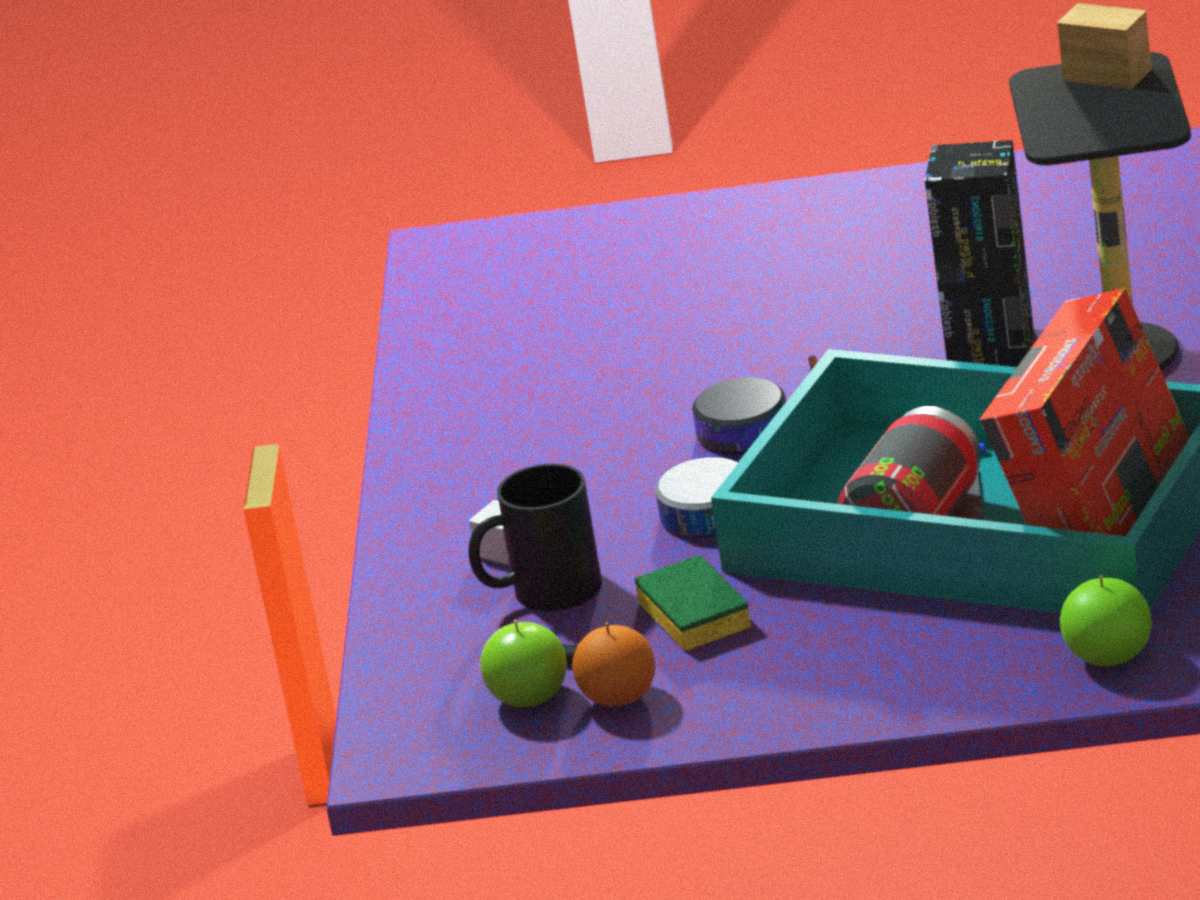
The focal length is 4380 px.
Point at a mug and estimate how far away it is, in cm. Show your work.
Pixel: (543, 538)
Edges: (518, 470), (542, 610)
Size in the image = sqrt((542 - 518)**2 + (610 - 470)**2) = 142 px
Physical size ~ 12.2 cm
Distance from the camera = focal length * physical size / size in the image = 4380 * 12.2 / 142 = 376.3 cm
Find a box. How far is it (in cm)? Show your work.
Pixel: (979, 252)
Edges: (966, 143), (991, 364)
Size in the image = sqrt((991 - 966)**2 + (364 - 143)**2) = 222 px
Physical size ~ 20.5 cm
Distance from the camera = focal length * physical size / size in the image = 4380 * 20.5 / 222 = 404.5 cm
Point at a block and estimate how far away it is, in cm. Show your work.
Pixel: (1104, 45)
Edges: (1059, 41), (1149, 50)
Size in the image = sqrt((1149 - 1059)**2 + (50 - 41)**2) = 90 px
Physical size ~ 7.9 cm
Distance from the camera = focal length * physical size / size in the image = 4380 * 7.9 / 90 = 384.5 cm
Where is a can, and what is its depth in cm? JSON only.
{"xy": [691, 496], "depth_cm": 380.8}
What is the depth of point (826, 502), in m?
3.829
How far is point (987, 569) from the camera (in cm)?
363.4
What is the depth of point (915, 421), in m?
3.743
